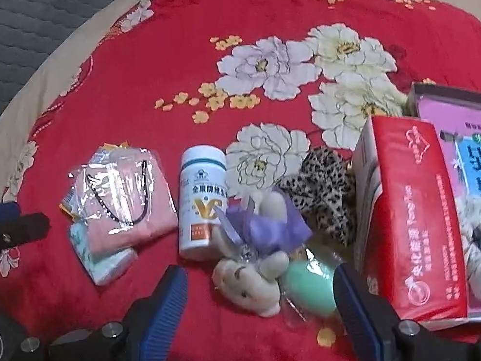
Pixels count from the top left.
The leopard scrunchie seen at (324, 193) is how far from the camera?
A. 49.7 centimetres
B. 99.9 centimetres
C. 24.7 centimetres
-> C
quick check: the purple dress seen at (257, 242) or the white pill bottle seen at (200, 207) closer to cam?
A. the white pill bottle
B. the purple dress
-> B
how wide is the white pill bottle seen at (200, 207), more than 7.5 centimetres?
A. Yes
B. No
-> B
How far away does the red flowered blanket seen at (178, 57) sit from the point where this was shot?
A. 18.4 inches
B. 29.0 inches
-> A
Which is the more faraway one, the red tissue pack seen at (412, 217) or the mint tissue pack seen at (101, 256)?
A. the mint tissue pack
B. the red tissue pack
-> A
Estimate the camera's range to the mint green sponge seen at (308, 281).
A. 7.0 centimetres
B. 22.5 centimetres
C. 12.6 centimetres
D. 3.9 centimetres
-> B
